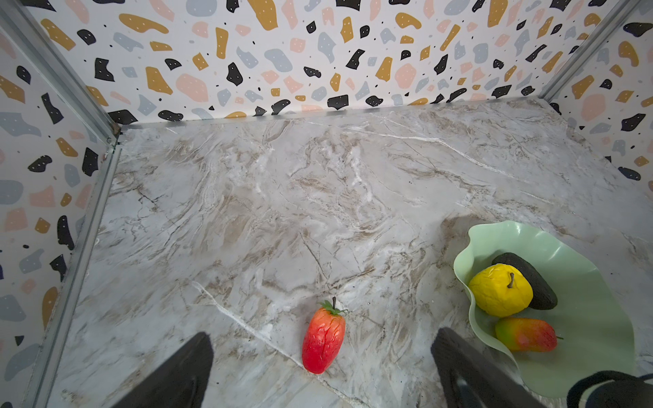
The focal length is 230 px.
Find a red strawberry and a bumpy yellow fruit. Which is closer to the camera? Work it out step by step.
Red strawberry: pixel (325, 333), depth ~ 28.3 cm
Bumpy yellow fruit: pixel (500, 286), depth ~ 31.2 cm
Comparison: 28.3 < 31.2
Closer to the camera: red strawberry
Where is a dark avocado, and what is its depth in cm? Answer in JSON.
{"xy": [545, 299], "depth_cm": 33.0}
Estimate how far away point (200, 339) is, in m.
0.087
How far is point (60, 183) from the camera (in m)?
0.397
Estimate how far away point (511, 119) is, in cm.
61.3
